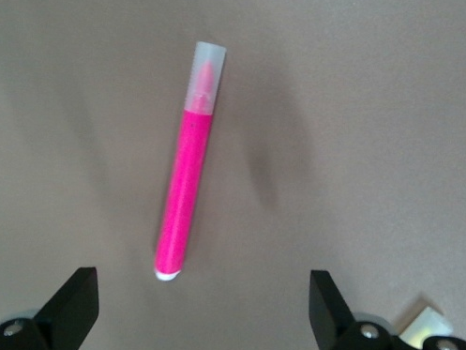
For the TCP to aim directly at the magenta pen at (187, 166), the required in-plane correction is 1.2 centimetres left and 4.6 centimetres up.
The forward distance from the fingertips along the tool axis to the magenta pen at (187, 166) is 3.5 centimetres.
